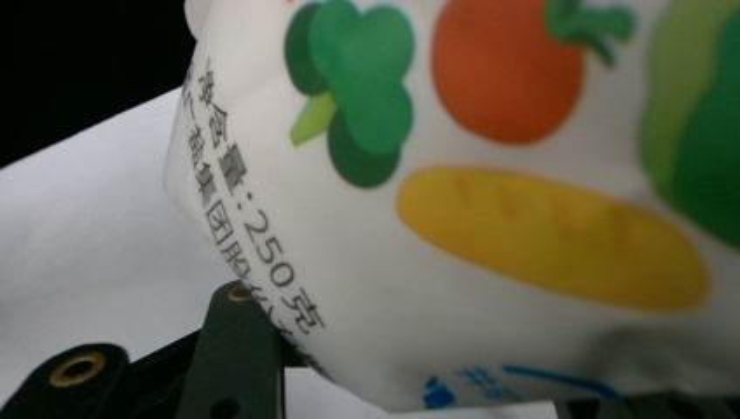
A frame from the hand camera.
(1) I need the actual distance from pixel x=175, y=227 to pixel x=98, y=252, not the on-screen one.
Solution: 46 mm.
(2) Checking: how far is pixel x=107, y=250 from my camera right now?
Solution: 209 mm.
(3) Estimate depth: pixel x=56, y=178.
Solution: 275 mm.
